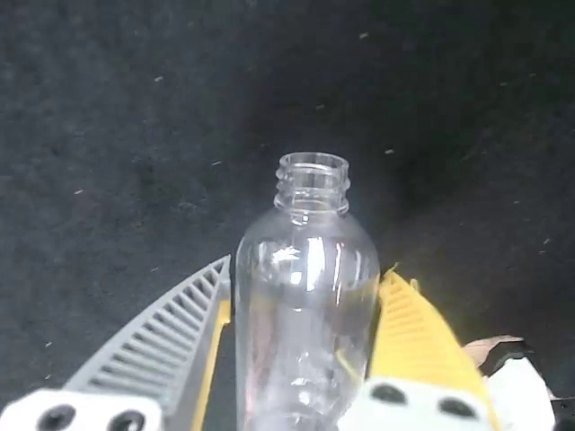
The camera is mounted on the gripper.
Given 30 centimetres, is the spot at (x=397, y=55) nearer the camera than that?
yes

Depth to the spot at (x=13, y=412), please. I need it in cm.
6.9 centimetres

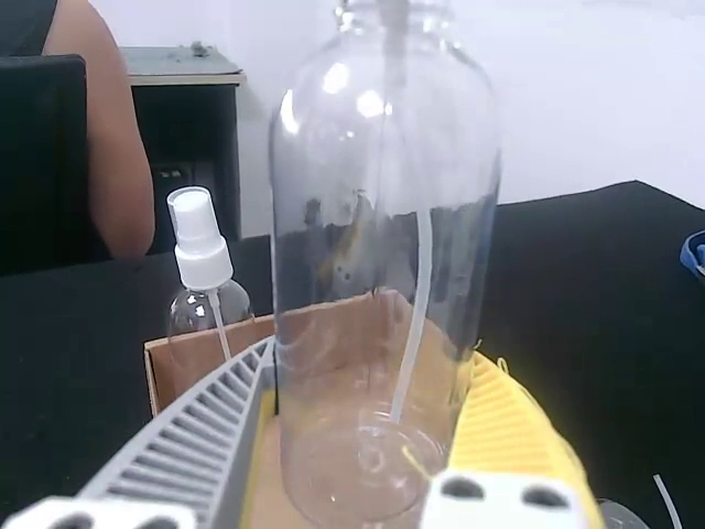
Given 5 centimetres, is the spot at (x=335, y=388) nearer the camera than that?
no

Depth to the spot at (x=251, y=434), please. I need it in cm.
10.1 centimetres

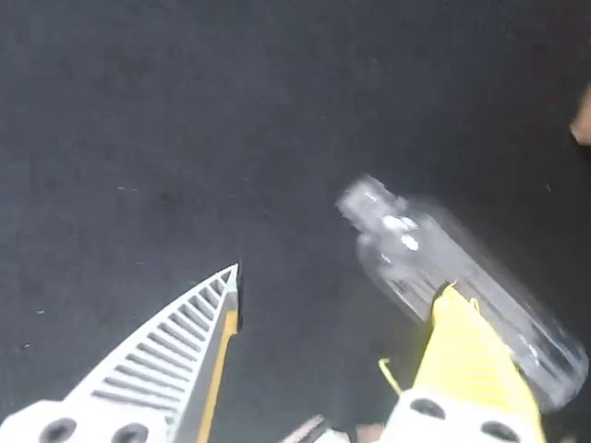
Given 8 centimetres, is the uncapped bottle seen at (x=416, y=249) nearer the camera than that?
no

Depth to the spot at (x=57, y=340), please. I need it in cm.
21.5 centimetres

